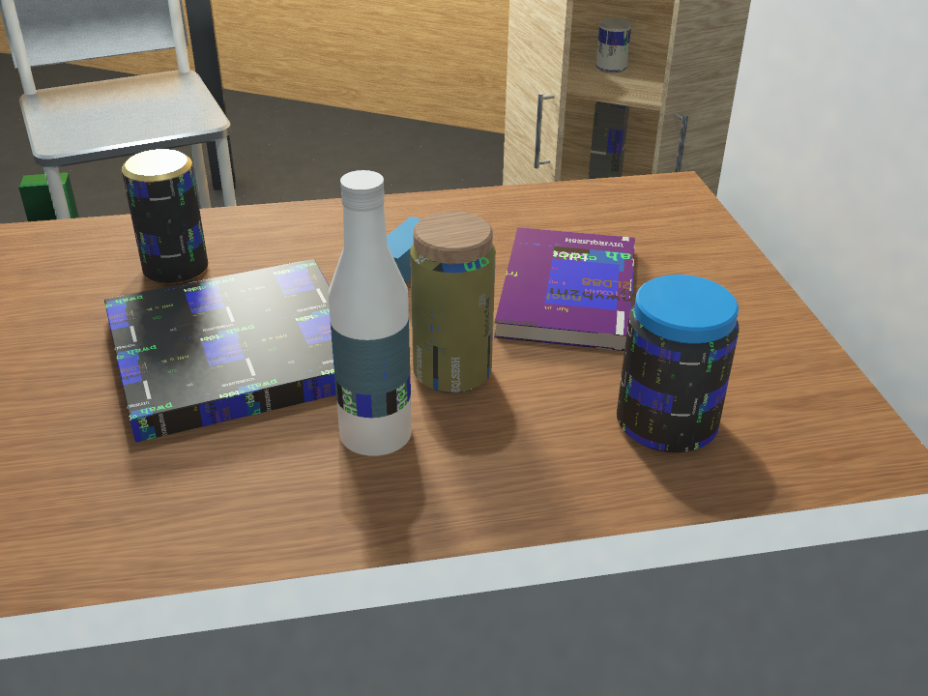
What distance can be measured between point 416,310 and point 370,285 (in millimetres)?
121

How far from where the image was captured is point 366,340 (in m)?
0.74

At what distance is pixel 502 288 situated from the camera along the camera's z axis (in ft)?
3.34

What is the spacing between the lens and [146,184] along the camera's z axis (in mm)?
945

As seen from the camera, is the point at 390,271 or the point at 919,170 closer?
the point at 390,271

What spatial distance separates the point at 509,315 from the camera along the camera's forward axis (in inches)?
37.24

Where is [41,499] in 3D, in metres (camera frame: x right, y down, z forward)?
(-0.324, 0.116, 0.768)

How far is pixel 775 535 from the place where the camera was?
1.390 ft

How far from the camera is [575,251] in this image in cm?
104.3

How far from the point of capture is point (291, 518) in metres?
0.75

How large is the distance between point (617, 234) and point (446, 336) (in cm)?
35.0

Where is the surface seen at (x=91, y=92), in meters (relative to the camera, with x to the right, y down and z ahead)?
(-0.925, -0.635, 2.491)

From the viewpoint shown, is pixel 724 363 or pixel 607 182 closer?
pixel 724 363

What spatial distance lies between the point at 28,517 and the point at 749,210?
851mm

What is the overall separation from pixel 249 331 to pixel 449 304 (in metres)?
0.20

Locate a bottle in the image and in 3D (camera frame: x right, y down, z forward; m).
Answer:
(369, 326), at (-0.069, -0.016, 0.737)

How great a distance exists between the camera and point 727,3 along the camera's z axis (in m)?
1.92

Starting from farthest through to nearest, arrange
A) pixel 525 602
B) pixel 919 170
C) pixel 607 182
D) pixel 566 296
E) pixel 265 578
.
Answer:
pixel 607 182, pixel 566 296, pixel 919 170, pixel 265 578, pixel 525 602
